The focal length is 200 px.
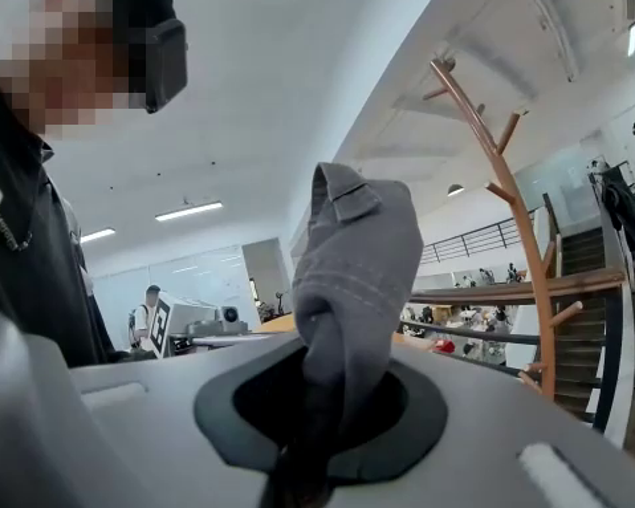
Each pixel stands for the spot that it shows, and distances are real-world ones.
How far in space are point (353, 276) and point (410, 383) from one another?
4.7cm

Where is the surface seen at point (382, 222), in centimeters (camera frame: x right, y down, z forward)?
(2.7, -1.3, 8.0)

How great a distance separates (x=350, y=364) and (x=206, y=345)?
0.159 metres

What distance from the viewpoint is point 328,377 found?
0.266ft

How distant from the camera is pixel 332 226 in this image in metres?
0.084

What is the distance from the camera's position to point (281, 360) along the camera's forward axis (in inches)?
3.01

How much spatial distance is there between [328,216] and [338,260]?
21 millimetres

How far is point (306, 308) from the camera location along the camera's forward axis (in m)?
0.080

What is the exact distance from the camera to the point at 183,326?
187 millimetres

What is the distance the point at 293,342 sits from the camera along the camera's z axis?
0.292 feet

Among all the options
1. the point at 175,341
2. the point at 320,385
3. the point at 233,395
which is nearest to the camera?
the point at 233,395

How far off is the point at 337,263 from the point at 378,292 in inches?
0.77

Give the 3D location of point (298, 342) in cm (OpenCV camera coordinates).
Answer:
(-0.9, 4.1, 8.9)

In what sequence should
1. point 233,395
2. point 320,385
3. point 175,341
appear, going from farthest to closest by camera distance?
point 175,341 > point 320,385 > point 233,395

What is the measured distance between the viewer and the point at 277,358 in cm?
7.8

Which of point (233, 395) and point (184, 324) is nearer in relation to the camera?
point (233, 395)

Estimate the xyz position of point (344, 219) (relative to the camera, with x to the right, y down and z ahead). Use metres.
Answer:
(0.011, -0.014, 0.080)

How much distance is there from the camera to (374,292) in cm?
7.5

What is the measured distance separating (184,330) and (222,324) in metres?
0.042

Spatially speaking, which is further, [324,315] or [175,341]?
[175,341]

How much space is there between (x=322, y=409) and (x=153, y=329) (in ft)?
0.781

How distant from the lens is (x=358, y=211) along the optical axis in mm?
80

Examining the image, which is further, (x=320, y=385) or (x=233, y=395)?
(x=320, y=385)
